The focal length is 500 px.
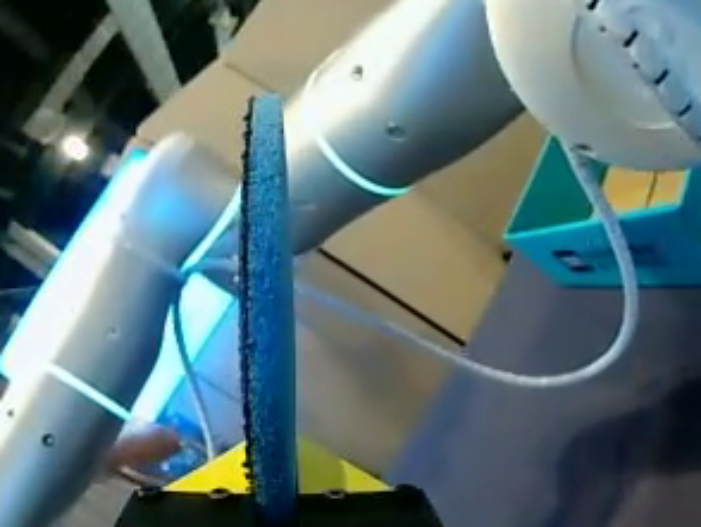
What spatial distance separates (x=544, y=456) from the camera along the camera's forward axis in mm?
594

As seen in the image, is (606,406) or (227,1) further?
(227,1)

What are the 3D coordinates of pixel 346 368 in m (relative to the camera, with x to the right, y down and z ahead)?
(-0.010, 0.433, 2.050)

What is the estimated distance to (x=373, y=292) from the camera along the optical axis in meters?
2.053

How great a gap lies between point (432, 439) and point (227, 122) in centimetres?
165.1

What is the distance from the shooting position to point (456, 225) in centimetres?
242.9

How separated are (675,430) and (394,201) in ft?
6.384

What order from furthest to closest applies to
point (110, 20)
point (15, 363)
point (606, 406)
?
1. point (110, 20)
2. point (15, 363)
3. point (606, 406)

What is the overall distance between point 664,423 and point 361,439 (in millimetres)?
1802

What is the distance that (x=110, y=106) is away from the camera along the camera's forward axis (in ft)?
19.062

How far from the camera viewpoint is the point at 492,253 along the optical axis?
96.59 inches

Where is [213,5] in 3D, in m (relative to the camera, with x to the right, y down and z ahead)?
(-1.667, -3.311, 5.658)

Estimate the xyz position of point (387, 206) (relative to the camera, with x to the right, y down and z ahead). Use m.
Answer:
(0.171, -0.259, 2.282)

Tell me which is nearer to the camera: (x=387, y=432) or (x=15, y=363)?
(x=15, y=363)

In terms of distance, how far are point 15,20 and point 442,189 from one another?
4479 mm

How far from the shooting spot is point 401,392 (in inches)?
82.16

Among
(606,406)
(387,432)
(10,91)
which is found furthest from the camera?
(10,91)

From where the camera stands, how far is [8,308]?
580.6 centimetres

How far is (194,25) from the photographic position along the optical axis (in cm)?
574.4

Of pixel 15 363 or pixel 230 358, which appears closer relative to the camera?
pixel 15 363

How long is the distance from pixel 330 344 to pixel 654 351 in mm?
1584

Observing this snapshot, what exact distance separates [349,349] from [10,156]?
526.8 cm

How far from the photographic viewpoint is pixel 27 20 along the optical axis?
3891mm
